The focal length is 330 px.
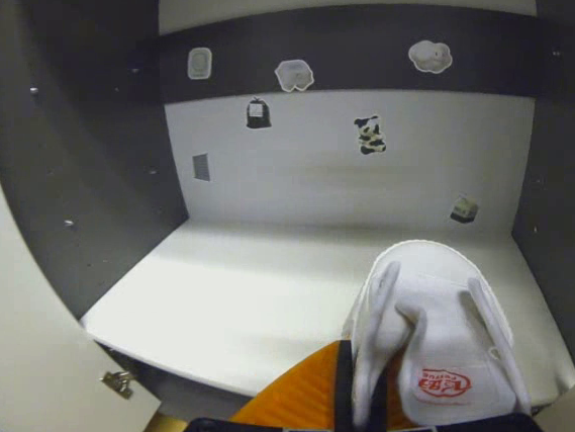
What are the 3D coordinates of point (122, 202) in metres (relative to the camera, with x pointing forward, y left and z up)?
(0.383, 0.216, 0.016)

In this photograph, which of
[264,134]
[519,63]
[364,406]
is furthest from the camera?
[264,134]

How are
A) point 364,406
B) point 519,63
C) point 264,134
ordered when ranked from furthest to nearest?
point 264,134, point 519,63, point 364,406

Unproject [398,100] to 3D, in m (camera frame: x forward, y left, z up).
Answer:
(0.342, -0.126, 0.154)

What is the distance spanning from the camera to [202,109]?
0.424 metres

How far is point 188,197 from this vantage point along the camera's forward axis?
51.0 centimetres

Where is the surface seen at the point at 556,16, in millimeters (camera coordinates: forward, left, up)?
(180, -256, 230)

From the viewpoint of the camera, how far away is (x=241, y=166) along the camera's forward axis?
1.481 ft

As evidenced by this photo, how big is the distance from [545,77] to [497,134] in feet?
0.336

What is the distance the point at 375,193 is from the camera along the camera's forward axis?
0.411 m

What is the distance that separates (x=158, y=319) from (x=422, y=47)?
451mm

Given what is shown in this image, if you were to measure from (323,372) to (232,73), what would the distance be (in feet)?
1.308

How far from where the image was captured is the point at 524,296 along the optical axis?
26.2cm

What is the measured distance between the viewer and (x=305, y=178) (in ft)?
1.414

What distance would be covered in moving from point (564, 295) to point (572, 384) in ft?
0.326

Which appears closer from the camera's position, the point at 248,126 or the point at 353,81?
the point at 353,81

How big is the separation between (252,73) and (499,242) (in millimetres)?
410

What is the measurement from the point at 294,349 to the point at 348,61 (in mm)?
352

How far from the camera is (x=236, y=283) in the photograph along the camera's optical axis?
36.7 cm

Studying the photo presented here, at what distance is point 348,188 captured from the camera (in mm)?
420

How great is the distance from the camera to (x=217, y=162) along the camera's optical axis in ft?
1.508

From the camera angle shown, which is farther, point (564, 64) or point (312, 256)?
point (312, 256)

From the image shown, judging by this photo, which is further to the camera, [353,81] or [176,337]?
[353,81]
